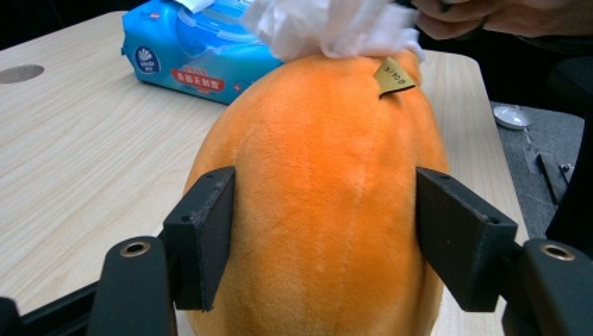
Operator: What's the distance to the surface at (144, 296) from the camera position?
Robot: Maybe 2.0 in.
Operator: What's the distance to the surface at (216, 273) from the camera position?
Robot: Maybe 3.0 in.
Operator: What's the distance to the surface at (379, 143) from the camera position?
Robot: Maybe 3.4 in.
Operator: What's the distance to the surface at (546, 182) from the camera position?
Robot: Maybe 46.2 in.
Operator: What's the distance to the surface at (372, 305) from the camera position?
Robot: Maybe 3.0 in.
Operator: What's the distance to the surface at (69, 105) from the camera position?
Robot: Maybe 11.8 in.
